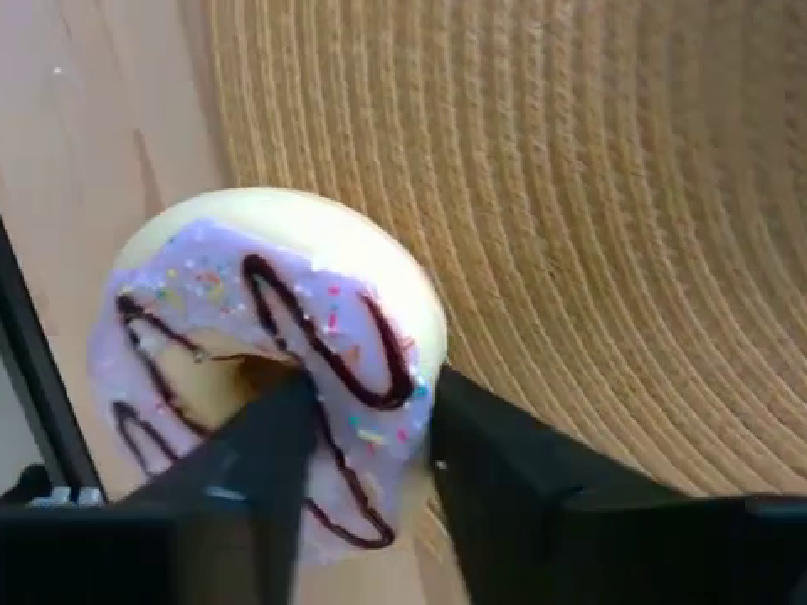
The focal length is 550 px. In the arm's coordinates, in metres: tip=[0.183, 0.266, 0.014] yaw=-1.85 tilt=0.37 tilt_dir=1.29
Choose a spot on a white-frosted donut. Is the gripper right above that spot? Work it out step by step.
White-frosted donut: at (269, 336)
Where the gripper would land: (378, 397)
Error right in the picture ≈ -0.013 m
Error up in the picture ≈ 0.018 m
Picture right, in the arm's axes = (cos(yaw), sin(yaw)) = (cos(-1.85), sin(-1.85)) = (-0.276, -0.961)
Picture up, in the arm's axes = (-sin(yaw), cos(yaw)) = (0.961, -0.276)
Move = error right × picture right + error up × picture up = -0.013 × (-0.276, -0.961) + 0.018 × (0.961, -0.276) = (0.021, 0.008) m
Target = tip + move = (0.183, 0.266) + (0.021, 0.008) = (0.204, 0.274) m
Length of the move = √(0.021² + 0.008²) = 0.022 m
Lined up (within 0.02 m)? 0.022 ≥ 0.02, so no
